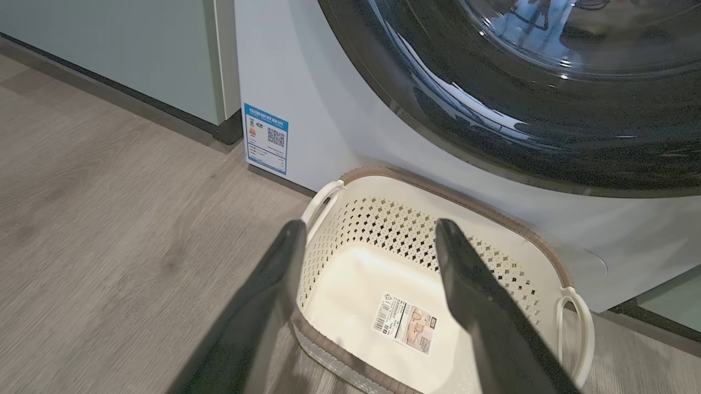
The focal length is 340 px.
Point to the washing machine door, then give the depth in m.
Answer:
(552, 138), 0.278 m

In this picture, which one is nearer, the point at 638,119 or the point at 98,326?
the point at 638,119

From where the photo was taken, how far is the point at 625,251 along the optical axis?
0.378 metres

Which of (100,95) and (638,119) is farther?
(100,95)

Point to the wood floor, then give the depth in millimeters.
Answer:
(71, 215), 488 millimeters

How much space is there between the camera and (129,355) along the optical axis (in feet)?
1.288

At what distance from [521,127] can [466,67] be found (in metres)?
0.072

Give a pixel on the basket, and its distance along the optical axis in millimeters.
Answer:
(387, 224), 472 millimeters

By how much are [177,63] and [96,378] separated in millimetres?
378

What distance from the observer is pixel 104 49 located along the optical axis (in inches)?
18.65

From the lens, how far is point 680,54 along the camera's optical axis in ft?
0.782

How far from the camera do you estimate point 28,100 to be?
60.0 cm

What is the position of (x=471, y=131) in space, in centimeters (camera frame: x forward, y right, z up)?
(30.3, 11.1, 6.0)

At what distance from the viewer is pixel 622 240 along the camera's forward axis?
368mm

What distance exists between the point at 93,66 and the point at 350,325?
53.9 cm

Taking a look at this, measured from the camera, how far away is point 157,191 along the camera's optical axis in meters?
0.533

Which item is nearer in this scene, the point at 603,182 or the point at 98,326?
the point at 603,182

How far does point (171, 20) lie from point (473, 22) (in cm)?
34.2

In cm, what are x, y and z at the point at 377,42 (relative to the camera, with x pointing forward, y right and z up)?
(28.5, 2.3, 13.4)

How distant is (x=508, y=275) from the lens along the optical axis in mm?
432

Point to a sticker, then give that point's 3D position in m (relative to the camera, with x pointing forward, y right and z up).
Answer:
(407,322), at (0.451, 0.075, -0.168)
